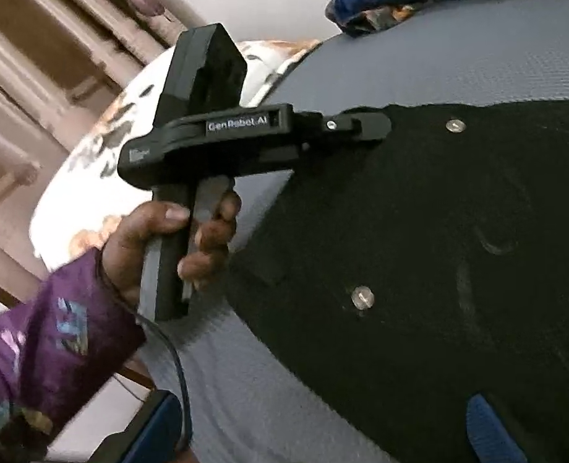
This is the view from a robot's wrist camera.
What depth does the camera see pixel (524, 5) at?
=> 29.6 centimeters
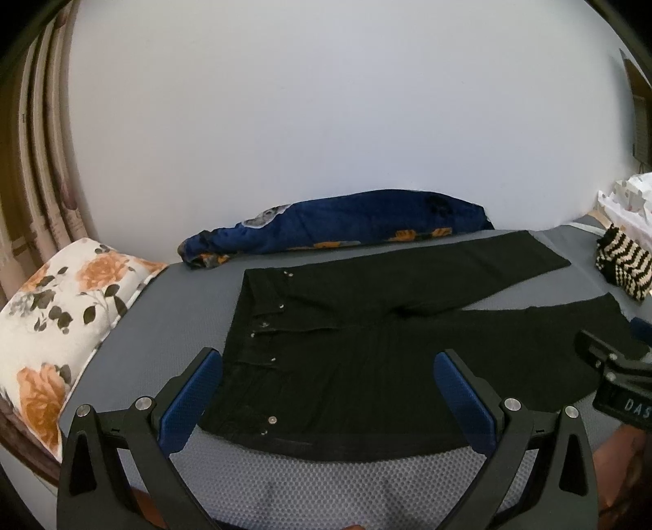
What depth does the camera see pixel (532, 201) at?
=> 58.1 centimeters
